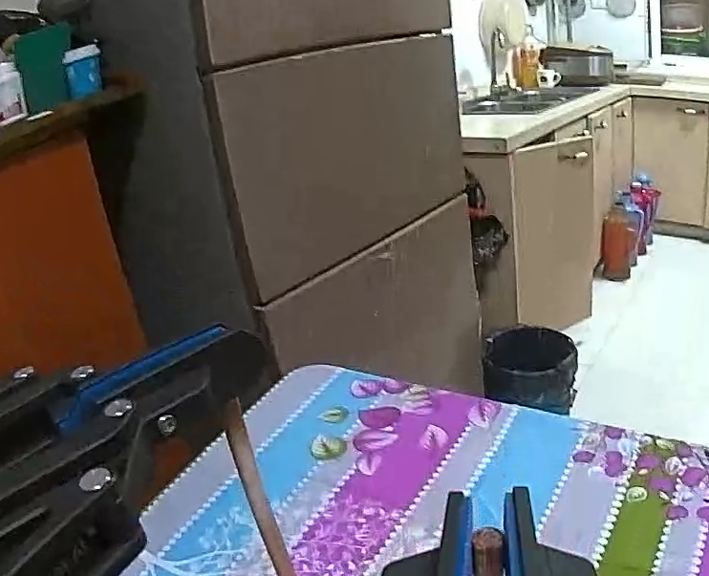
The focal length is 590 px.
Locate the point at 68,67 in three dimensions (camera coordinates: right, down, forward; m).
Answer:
(-0.449, -0.341, 0.775)

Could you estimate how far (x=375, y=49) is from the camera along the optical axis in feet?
3.055

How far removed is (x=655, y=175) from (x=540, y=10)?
1.074 m

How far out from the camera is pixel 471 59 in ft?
7.628

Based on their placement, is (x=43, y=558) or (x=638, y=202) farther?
(x=638, y=202)

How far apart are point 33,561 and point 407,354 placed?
1.077m

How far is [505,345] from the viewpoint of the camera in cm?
161.3

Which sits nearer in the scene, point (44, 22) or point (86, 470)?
point (86, 470)

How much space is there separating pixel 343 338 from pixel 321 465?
1.455ft

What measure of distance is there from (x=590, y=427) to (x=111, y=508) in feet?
1.713

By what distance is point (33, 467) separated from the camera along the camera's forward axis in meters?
0.103

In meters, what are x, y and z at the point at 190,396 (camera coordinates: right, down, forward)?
(-0.041, 0.025, 0.139)

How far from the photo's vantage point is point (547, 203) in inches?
66.31

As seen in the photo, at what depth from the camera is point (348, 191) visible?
950mm

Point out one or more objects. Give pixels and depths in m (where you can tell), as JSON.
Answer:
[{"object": "tall brown fridge", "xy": [324, 46], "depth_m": 0.854}, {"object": "black waste bin", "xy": [529, 371]}]

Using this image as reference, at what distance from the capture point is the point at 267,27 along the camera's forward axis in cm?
76.8

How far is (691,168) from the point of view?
247.3cm

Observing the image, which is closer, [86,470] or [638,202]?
[86,470]
